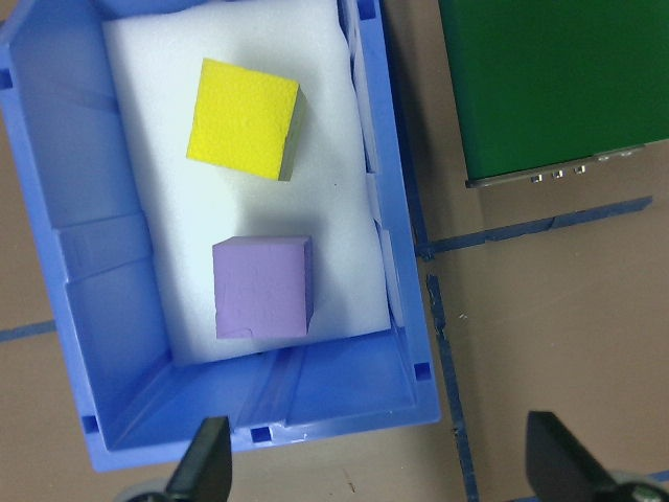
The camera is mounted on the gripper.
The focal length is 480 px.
### In this image, is the yellow block near (243, 116) narrower than 0.08 m?
yes

### Guess how far the purple block near (262, 286) is from the lens.
Roughly 0.304 m.

